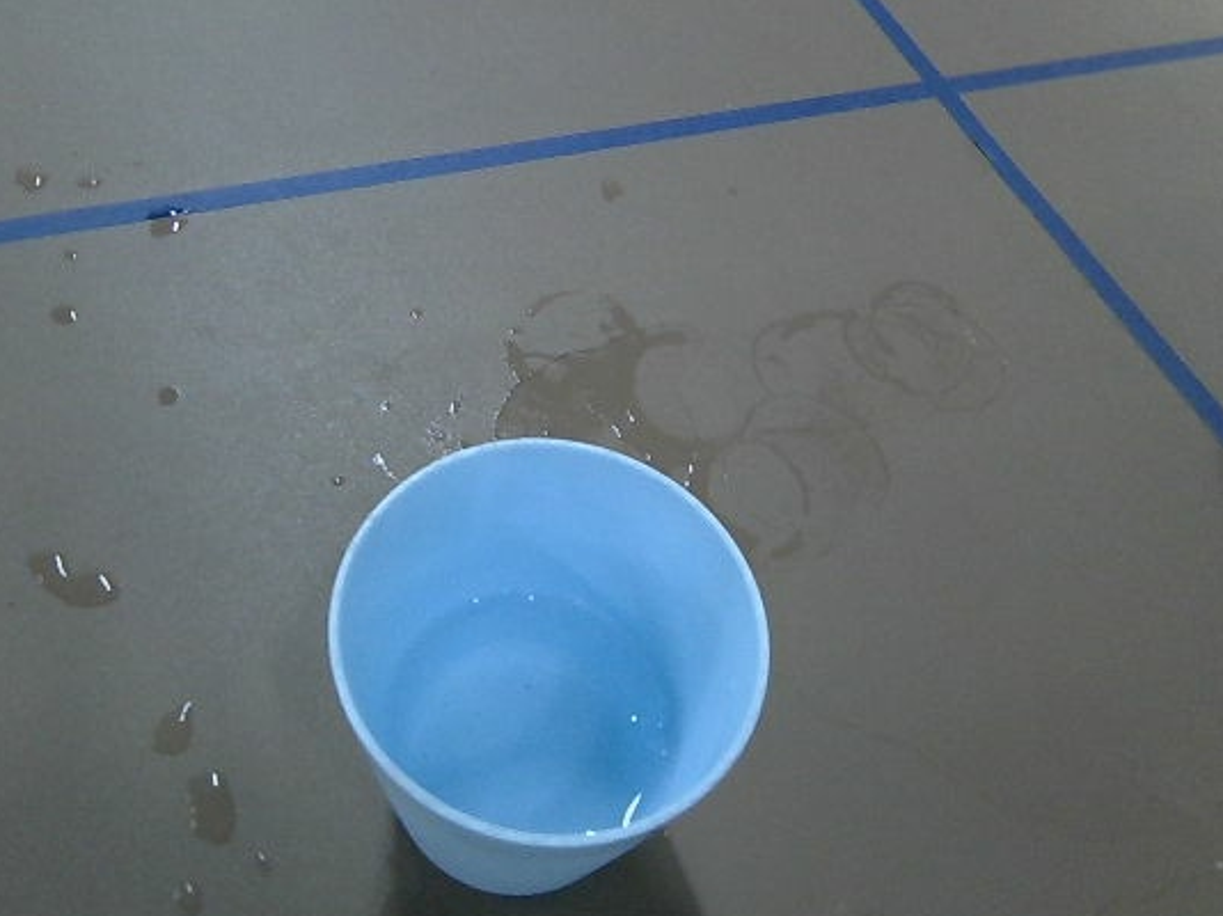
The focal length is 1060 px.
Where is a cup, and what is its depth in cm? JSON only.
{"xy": [548, 637], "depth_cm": 24.7}
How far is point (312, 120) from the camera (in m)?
0.379
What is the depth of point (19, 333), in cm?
31.2
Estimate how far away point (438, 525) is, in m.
0.211
